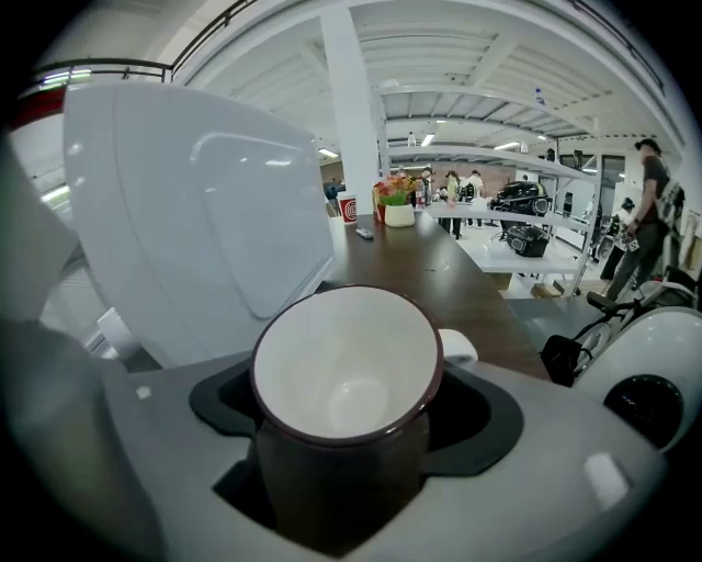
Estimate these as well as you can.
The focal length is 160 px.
Input: Give me the depth of pixel (253, 139). [centimeters] Roughly is fine.
Output: About 12 centimetres.
Input: Which of pixel (290, 295) and pixel (407, 278) is the camera farther from?
Output: Pixel (407, 278).
Input: depth of pixel (213, 256)
[centimeters] Roughly is fine.
Output: About 10 centimetres.
Input: What's nearer the camera in this picture, pixel (234, 315) or pixel (292, 187)?
Output: Pixel (234, 315).
Input: Check whether the distance from the camera to pixel (459, 285) exceeds 13 centimetres.
Output: Yes.
